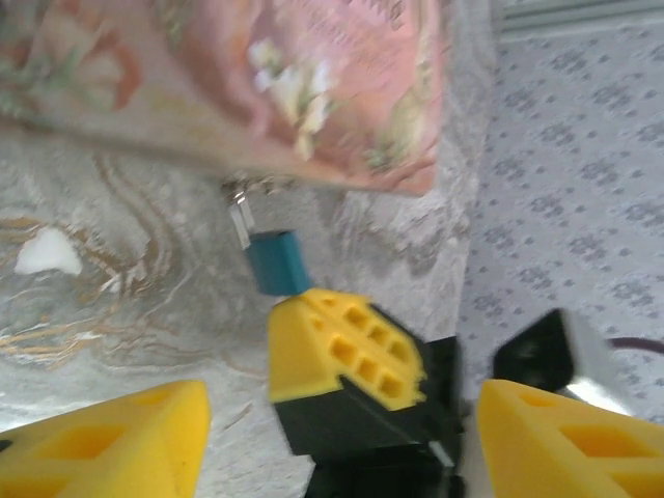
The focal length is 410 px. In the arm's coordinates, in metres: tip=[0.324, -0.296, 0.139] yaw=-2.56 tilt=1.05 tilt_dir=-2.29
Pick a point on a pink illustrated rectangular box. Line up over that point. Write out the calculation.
Pink illustrated rectangular box: pixel (314, 90)
Going straight down, the gripper lands at: (69, 306)
Error right in the picture ≈ 0.042 m
Error up in the picture ≈ 0.077 m
Picture right, in the arm's axes = (cos(yaw), sin(yaw)) = (cos(-2.56), sin(-2.56)) = (-0.836, -0.549)
Picture up, in the arm's axes = (-sin(yaw), cos(yaw)) = (0.549, -0.836)
Move = error right × picture right + error up × picture up = 0.042 × (-0.836, -0.549) + 0.077 × (0.549, -0.836) = (0.007, -0.087) m
Target = tip + move = (0.324, -0.296) + (0.007, -0.087) = (0.331, -0.383) m
Distance to move = √(0.007² + (-0.087)²) = 0.087 m
Lined up already (within 0.02 m)? 0.087 ≥ 0.02, so no
